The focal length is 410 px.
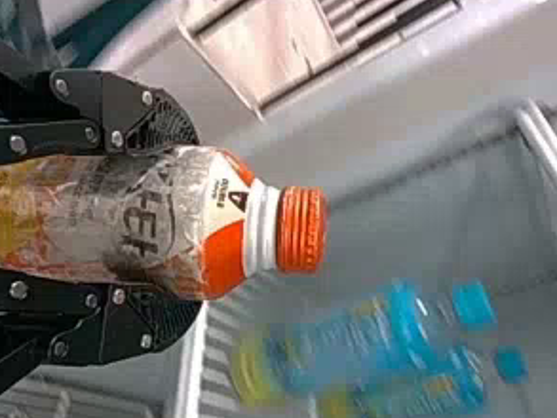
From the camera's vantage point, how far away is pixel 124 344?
13.7 cm

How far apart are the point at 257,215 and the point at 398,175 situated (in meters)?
0.233

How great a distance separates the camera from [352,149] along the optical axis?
0.322 metres

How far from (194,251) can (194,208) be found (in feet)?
0.045

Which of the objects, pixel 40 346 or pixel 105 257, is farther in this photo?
pixel 105 257

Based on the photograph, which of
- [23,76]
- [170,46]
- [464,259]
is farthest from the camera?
[170,46]

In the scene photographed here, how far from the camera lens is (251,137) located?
334 millimetres

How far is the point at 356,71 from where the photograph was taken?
0.970ft

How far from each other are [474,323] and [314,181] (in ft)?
0.547

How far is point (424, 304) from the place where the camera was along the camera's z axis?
0.279m

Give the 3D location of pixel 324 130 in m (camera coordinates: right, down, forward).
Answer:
(0.035, -0.059, 0.309)

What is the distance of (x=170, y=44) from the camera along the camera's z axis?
1.068 metres

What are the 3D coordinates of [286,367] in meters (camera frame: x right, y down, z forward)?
(0.006, 0.120, 0.312)

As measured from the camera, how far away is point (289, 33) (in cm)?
183.5

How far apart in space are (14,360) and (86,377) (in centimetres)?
67.5

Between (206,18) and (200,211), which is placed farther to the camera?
(206,18)

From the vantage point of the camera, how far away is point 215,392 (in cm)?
32.6

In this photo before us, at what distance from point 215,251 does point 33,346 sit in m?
0.053

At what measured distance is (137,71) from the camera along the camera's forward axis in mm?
1124

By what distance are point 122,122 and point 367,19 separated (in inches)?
119.78

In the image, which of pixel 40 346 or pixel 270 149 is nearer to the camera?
pixel 40 346

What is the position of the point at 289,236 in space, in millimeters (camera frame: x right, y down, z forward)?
(4, 9, 137)

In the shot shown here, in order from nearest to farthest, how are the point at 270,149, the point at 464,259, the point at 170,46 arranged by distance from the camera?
the point at 270,149 → the point at 464,259 → the point at 170,46
